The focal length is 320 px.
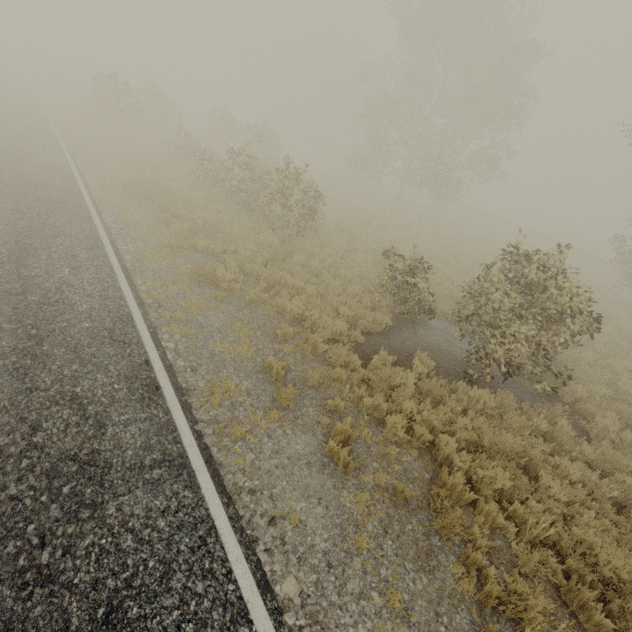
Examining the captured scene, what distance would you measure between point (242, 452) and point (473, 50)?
30486 mm

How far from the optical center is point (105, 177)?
14.4m

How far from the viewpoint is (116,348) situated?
588 centimetres

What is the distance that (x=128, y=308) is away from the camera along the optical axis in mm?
6966

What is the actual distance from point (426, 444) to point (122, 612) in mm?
5047

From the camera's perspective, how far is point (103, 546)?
344cm

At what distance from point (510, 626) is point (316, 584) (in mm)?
2571

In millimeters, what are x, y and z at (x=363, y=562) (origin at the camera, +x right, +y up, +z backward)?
(624, -3249, -4198)

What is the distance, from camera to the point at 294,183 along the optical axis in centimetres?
1356

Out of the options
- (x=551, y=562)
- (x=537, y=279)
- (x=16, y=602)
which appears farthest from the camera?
(x=537, y=279)

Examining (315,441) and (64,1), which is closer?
(315,441)

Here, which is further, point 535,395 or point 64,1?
point 64,1

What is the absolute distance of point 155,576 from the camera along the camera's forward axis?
11.0 ft

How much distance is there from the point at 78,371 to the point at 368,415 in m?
5.24

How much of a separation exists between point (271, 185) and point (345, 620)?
13.2 metres

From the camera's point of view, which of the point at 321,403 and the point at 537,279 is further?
the point at 537,279

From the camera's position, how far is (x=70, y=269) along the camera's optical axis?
7497mm

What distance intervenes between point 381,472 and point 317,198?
11.3 meters

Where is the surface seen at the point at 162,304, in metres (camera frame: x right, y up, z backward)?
(-3.69, 0.27, -7.70)

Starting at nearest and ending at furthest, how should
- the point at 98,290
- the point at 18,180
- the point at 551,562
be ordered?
1. the point at 551,562
2. the point at 98,290
3. the point at 18,180
